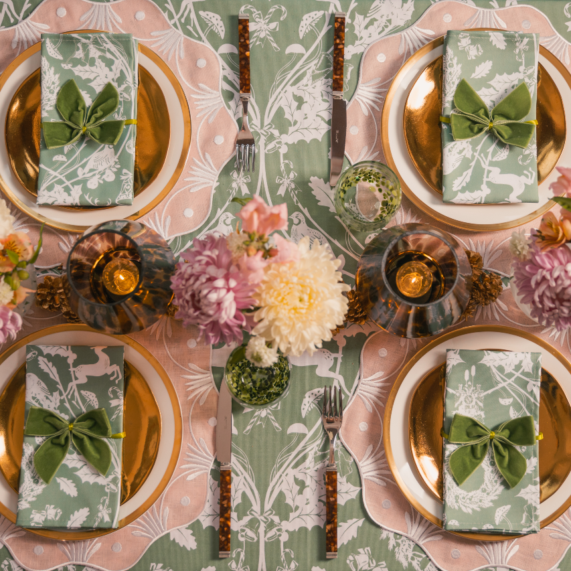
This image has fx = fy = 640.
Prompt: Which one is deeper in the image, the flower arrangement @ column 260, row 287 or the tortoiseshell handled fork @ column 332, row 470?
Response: the tortoiseshell handled fork

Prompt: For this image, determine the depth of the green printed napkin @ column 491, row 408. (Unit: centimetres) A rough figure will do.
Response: 81 cm

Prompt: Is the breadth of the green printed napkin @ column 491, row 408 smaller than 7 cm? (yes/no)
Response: no

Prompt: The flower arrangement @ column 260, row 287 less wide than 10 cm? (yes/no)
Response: no

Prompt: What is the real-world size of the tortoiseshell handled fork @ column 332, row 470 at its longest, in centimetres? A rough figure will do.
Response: 22 cm

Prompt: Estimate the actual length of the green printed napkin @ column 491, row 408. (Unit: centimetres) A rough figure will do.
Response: 23 cm

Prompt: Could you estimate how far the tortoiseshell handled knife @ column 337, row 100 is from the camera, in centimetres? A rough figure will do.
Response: 83 cm

